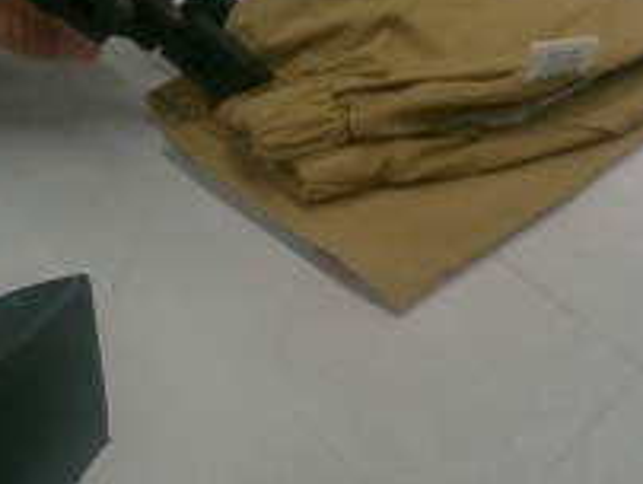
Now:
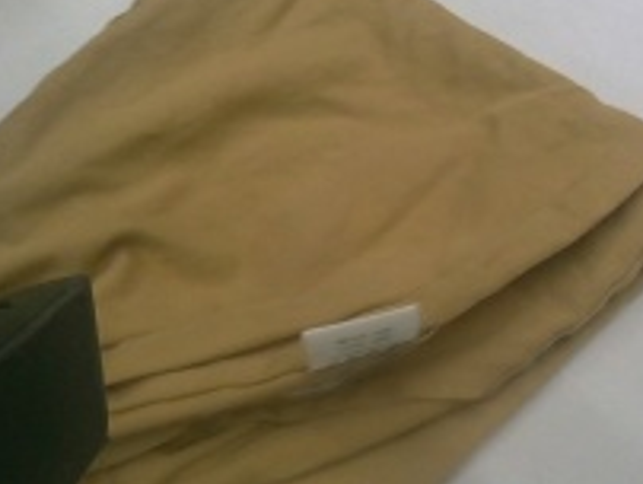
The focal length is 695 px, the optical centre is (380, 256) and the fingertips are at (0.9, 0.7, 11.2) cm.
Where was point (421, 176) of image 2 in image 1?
[570, 14]
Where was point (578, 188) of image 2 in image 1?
out of view
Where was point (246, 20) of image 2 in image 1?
out of view
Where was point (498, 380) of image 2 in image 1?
[627, 123]
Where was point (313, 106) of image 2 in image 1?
out of view
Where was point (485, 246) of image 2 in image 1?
[624, 35]
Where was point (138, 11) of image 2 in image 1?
out of view
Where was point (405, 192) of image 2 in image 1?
[560, 21]
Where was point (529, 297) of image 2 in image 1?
out of view
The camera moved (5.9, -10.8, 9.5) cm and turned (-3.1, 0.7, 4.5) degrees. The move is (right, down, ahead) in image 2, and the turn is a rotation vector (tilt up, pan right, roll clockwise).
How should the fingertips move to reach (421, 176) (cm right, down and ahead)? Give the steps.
In image 1: (570, 14)
Lens distortion: small
Without the rotation = (570, 14) rotated by (3.1, -0.7, -4.5) degrees = (543, -42)
Shift in y = -42 - 176 = -218 px
Pixels from centre = -42 - 256 = -298 px
Depth = (focal length * move down - pixels from centre * move ahead) / shift = (695 * (-10.8) - (-298) * 9.5) / (-218) = (-7506 - (-2831)) / (-218) = -4675 / (-218) = 21.4 cm
Right of the camera = (x - centre x) * depth / focal length = (421 - 380) * 21.4 / 695 = 1.3 cm
Down from the camera = (y - centre y) * depth / focal length = (176 - 256) * 21.4 / 695 = -2.5 cm
From the fingertips = (right, down, depth) - fingertips = (1.3, -2.5, 21.4) - (0.9, 0.7, 11.2) = (0.4, -3.2, 10.2) cm
Would closing now pinch that exact spot? no
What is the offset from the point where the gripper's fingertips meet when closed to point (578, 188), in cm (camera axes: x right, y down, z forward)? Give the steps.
In image 1: out of view, so can't triangulate
Depth ≈ 19.1 cm
Right of the camera = (x - centre x) * depth / focal length = (578 - 380) * 19.1 / 695 = 5.4 cm
Down from the camera = (y - centre y) * depth / focal length = (188 - 256) * 19.1 / 695 = -1.9 cm
From the fingertips = (right, down, depth) - fingertips = (5.4, -1.9, 19.1) - (0.9, 0.7, 11.2) = (4.5, -2.6, 7.9) cm
Would closing now pinch that exact spot? no
